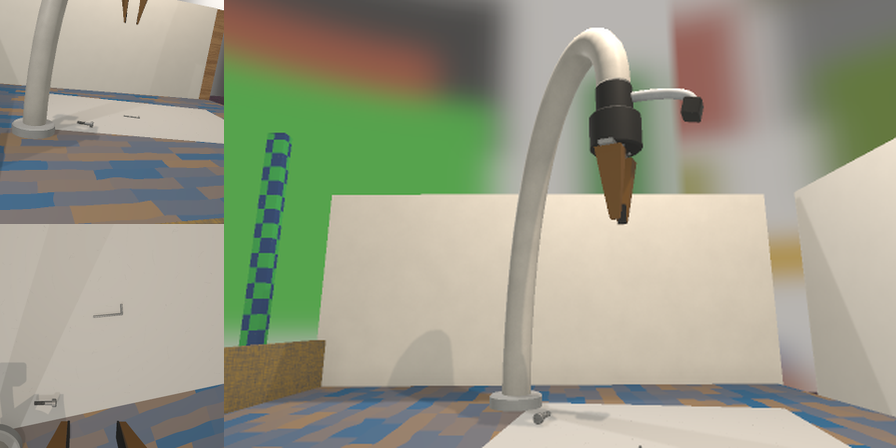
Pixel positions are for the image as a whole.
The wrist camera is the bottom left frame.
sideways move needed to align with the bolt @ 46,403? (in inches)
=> Left: 2.7 in
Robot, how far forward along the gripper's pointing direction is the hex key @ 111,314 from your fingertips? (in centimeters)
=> 26.6 cm
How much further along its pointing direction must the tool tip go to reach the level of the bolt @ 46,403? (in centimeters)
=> 25.7 cm
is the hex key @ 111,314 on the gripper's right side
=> Yep
